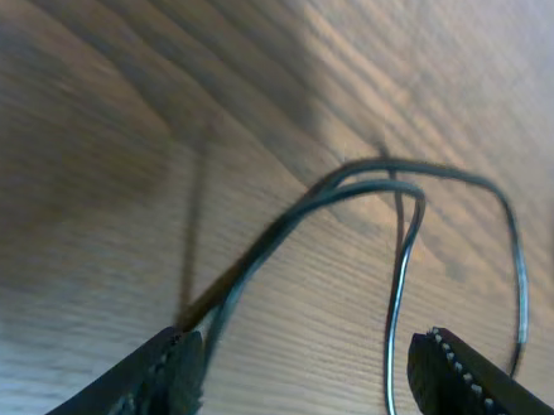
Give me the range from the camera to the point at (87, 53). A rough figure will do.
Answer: 12 cm
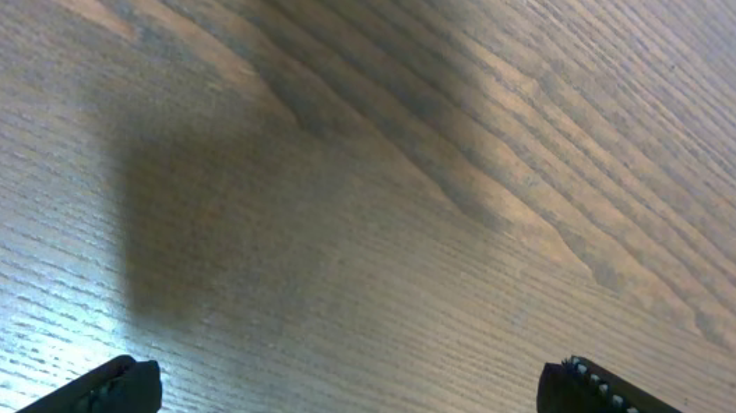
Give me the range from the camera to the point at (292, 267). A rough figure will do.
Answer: 17 cm
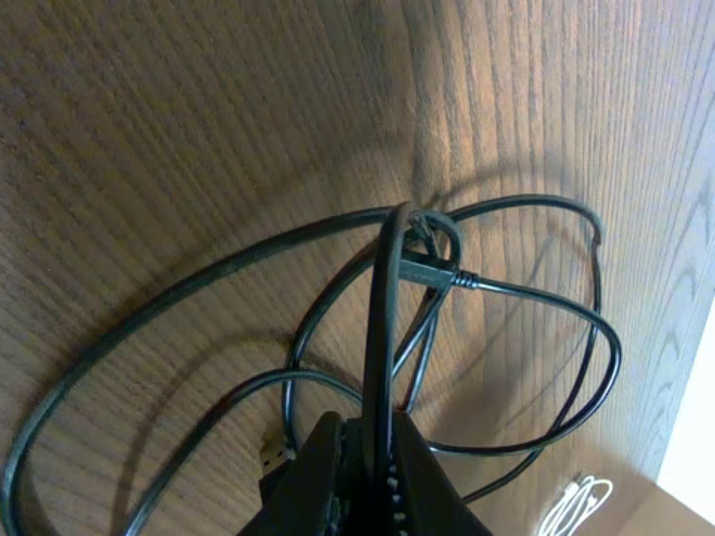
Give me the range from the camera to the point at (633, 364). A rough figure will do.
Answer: 46 cm
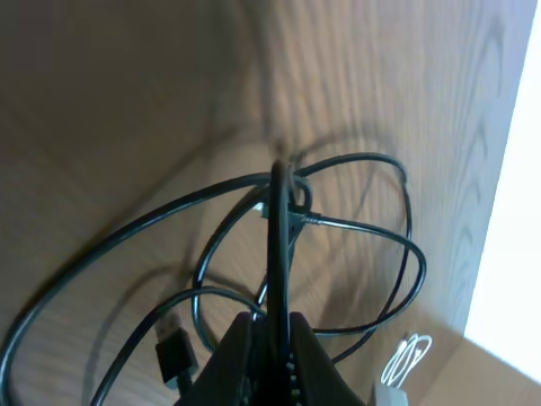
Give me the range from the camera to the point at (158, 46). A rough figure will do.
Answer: 13 cm
